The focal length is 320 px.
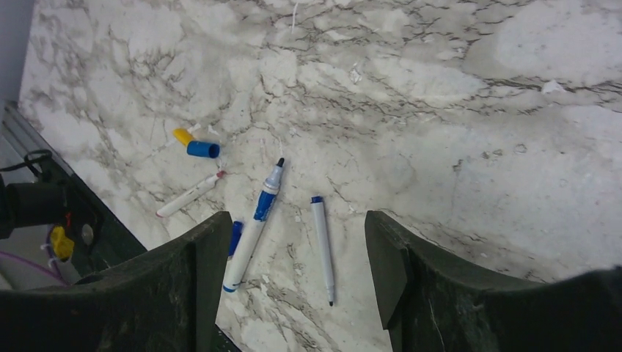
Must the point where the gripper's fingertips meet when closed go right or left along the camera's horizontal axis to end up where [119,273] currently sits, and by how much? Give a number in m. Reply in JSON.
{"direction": "left", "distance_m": 0.041}

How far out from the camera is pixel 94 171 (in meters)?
0.44

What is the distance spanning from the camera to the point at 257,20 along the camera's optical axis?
0.29 meters

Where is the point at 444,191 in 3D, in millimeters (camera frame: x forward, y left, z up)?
(209, -87, -9)

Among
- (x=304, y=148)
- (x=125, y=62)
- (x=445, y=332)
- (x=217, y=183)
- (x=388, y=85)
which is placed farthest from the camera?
(x=125, y=62)

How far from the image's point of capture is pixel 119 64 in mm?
402

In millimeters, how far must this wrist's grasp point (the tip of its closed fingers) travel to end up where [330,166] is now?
108

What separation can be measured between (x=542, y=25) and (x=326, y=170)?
0.537 feet

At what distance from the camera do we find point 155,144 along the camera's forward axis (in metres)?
0.37

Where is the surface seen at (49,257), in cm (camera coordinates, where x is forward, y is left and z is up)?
(51.7, 43.4, -13.1)

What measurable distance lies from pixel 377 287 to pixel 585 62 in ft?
0.55

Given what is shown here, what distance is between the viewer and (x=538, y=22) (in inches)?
7.12

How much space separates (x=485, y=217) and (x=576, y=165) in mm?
55

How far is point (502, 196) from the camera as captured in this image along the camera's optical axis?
193 mm

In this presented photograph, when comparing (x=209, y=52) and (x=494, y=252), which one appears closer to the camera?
(x=494, y=252)

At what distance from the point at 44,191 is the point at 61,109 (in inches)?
5.30

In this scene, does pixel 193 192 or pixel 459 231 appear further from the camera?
pixel 193 192

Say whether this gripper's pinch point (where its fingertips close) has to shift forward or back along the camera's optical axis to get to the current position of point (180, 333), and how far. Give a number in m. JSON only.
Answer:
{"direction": "back", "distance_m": 0.059}

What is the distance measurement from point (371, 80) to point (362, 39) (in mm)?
32

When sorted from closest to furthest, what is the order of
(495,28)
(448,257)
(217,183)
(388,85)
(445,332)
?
(445,332) < (448,257) < (495,28) < (388,85) < (217,183)

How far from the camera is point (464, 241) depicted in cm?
20.4

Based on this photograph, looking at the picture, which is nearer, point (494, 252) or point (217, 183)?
point (494, 252)

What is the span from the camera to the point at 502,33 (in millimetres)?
190

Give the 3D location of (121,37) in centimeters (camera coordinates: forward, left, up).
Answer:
(39.7, 24.3, 17.8)

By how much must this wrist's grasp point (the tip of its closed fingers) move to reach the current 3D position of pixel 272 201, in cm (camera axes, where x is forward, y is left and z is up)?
(12.4, 2.8, -0.1)

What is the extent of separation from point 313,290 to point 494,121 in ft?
0.60

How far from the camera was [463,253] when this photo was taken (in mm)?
205
